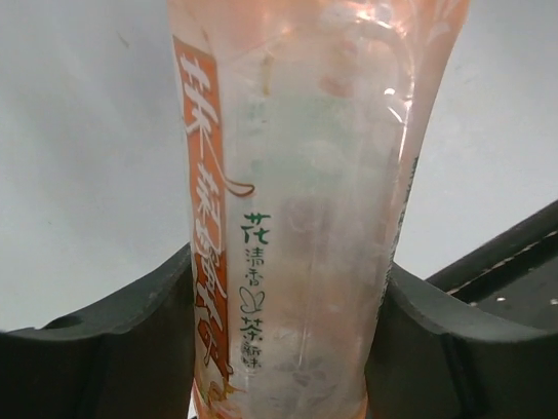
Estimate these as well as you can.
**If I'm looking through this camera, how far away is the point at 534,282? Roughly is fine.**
Around 27 centimeters.

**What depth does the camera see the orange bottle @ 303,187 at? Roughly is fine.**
Around 8 centimeters.

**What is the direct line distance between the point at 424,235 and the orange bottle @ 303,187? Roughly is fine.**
Around 21 centimeters.

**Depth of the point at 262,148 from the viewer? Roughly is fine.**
Around 8 centimeters.

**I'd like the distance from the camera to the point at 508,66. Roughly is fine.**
Around 24 centimeters.

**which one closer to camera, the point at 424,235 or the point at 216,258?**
The point at 216,258.

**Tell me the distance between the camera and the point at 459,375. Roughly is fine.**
Around 6 centimeters.

